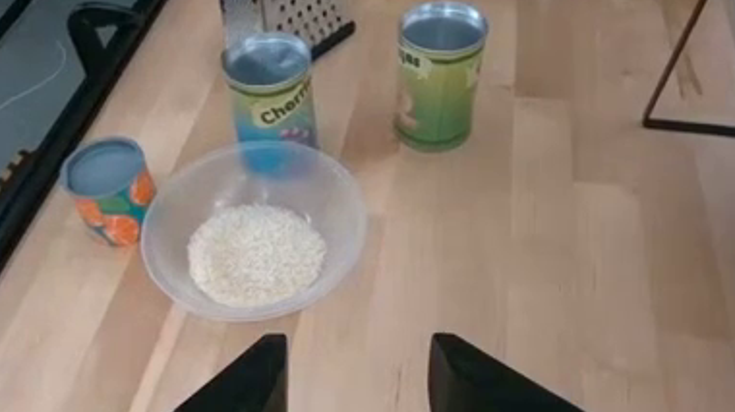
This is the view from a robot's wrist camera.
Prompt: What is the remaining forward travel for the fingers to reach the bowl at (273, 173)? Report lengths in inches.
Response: I'd say 14.9in.

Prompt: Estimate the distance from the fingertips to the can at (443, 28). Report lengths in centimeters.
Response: It's 43.0cm.

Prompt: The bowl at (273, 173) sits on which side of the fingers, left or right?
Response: Easy: left.

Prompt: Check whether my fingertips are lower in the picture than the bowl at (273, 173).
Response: Yes.

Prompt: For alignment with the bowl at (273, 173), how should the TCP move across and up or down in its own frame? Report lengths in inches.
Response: Go 1.2in left and 2.2in down.

